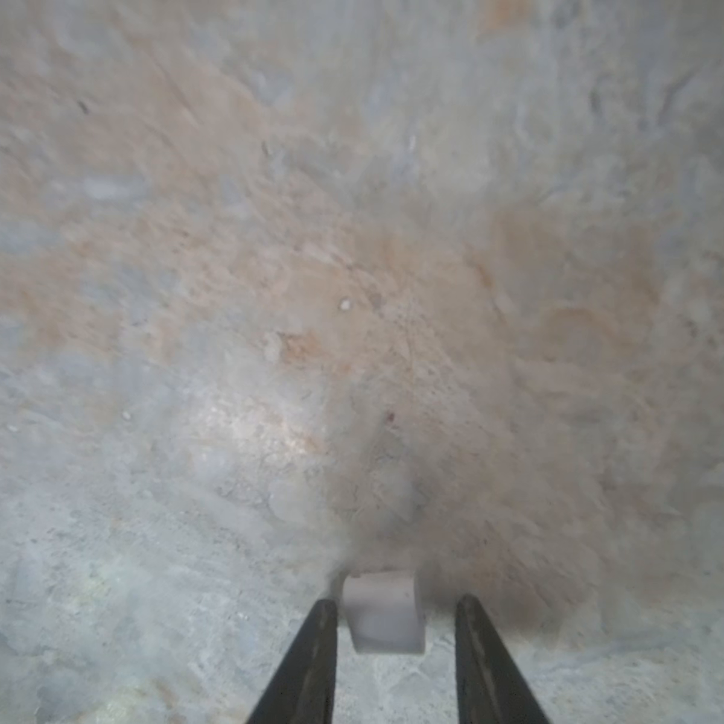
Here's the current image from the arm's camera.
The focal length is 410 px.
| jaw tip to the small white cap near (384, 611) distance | 0.5 cm |
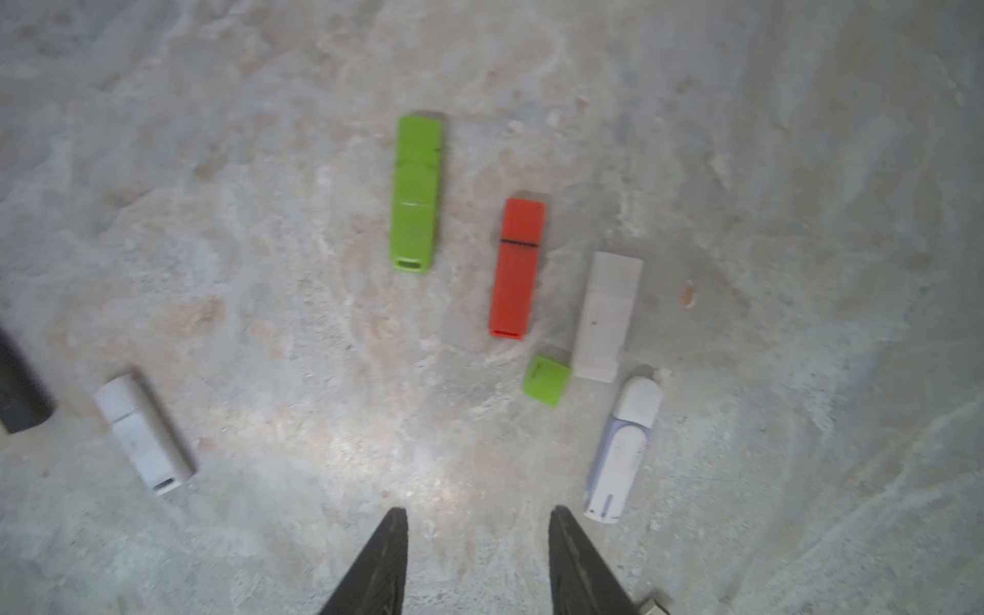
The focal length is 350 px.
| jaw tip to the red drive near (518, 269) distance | 9.3 cm |
